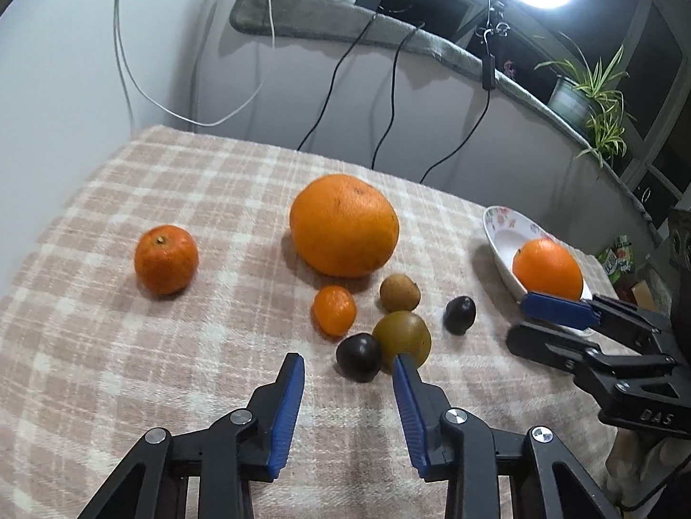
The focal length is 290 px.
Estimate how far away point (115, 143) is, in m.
0.21
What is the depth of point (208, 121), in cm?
40.2
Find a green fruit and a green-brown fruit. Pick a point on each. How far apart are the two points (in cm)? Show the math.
Green fruit: pixel (401, 331), depth ≈ 15.2 cm
Green-brown fruit: pixel (401, 294), depth ≈ 18.0 cm
Offset across the image ≈ 1.9 cm
Depth offset = 18.0 − 15.2 = 2.8 cm
Straight-line distance = √(offset across the image² + depth offset²) = √(1.9² + 2.8²) = 3.4 cm
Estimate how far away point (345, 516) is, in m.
0.10
